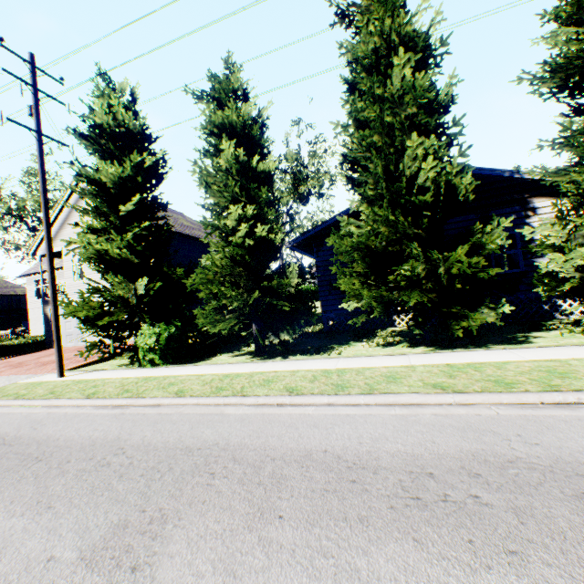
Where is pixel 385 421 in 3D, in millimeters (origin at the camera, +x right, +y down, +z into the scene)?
(1343, 1853, 4191)

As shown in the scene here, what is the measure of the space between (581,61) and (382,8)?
544 centimetres

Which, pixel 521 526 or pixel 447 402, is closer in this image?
pixel 521 526

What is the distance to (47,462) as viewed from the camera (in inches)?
162

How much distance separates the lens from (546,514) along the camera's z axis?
2.25m

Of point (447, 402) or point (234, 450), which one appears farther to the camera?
point (447, 402)

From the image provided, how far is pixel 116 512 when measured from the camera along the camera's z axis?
2857mm

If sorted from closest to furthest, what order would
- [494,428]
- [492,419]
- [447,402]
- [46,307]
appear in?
[494,428], [492,419], [447,402], [46,307]

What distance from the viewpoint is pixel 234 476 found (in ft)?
10.6

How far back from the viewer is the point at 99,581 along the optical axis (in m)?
2.11

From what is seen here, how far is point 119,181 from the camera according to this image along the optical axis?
1134 cm

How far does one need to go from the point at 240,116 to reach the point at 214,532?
11107mm

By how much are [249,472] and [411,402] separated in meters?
2.77

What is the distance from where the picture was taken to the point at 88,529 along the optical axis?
8.73 ft

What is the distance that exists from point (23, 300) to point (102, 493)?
229ft

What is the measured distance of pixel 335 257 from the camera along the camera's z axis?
9242mm

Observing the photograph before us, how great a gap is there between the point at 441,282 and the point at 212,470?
7061 millimetres

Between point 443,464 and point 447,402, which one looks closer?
point 443,464

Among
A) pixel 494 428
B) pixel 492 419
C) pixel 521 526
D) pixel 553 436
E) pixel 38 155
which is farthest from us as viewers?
pixel 38 155

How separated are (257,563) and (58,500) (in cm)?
253

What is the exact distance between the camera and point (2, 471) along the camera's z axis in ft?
13.1

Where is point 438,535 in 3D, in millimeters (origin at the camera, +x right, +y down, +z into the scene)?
(1087, 1806, 2168)

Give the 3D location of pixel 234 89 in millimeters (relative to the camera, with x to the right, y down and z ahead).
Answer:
(-2102, -7333, 10594)
